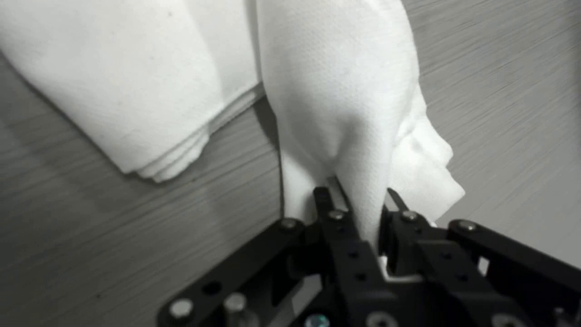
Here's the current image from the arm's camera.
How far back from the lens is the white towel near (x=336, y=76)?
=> 13.4 cm
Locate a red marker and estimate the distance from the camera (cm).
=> not in view
